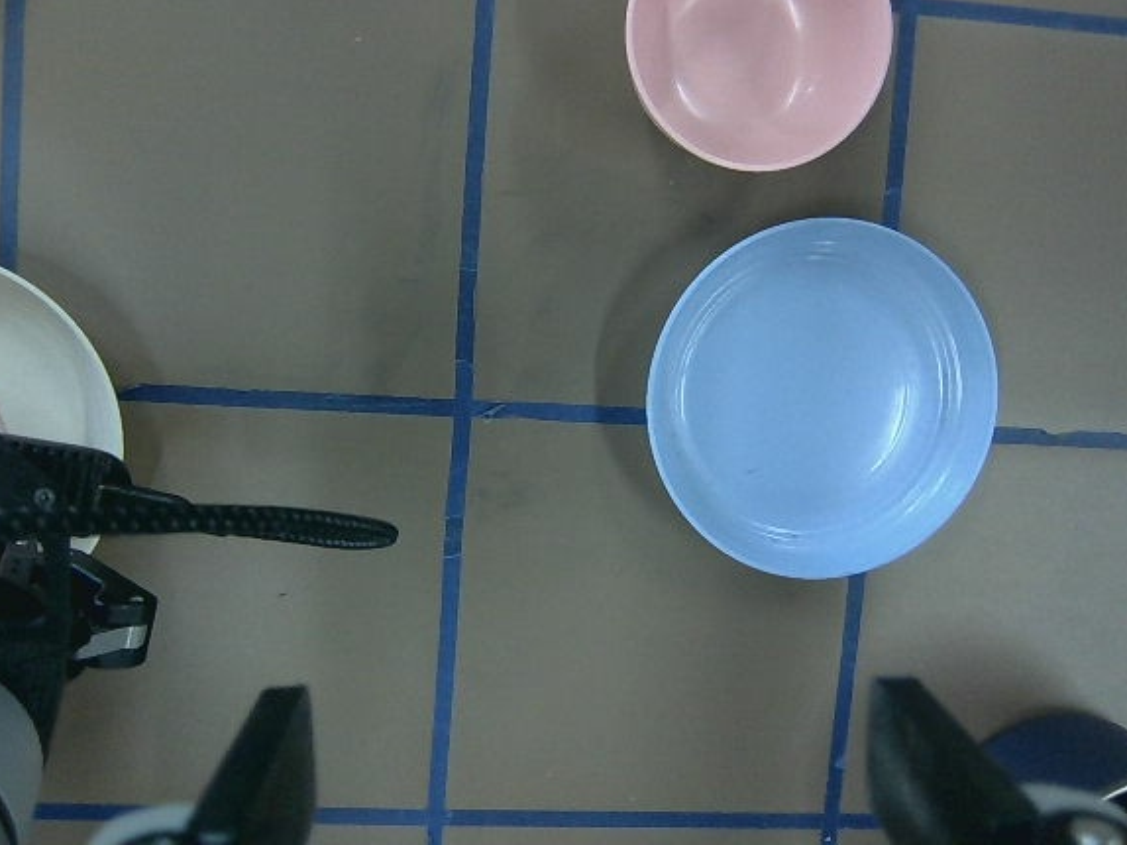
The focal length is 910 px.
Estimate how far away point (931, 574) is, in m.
0.543
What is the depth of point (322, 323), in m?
0.502
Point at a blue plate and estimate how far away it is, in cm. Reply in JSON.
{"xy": [823, 378], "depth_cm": 52.4}
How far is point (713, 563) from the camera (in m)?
0.532
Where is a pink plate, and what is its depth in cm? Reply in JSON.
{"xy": [758, 10], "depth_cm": 49.8}
